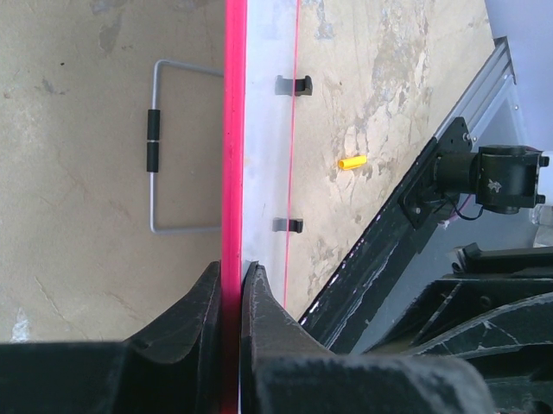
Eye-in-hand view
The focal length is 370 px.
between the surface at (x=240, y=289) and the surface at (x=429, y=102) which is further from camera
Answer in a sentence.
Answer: The surface at (x=429, y=102) is more distant.
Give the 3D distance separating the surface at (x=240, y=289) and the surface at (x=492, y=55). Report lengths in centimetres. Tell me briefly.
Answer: About 75.4cm apart.
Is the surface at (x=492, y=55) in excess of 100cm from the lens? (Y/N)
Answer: N
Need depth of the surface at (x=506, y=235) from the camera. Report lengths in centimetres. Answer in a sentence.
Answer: The depth is 81.7cm.
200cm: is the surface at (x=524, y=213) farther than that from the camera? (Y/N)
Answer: N
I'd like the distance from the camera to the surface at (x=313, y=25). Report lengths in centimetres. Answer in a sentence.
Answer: It's about 42.0cm away.
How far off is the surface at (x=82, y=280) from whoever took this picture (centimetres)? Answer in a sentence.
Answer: The camera is 30.2cm from the surface at (x=82, y=280).
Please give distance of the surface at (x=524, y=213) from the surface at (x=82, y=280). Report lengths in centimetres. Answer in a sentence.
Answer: My estimate is 90.9cm.
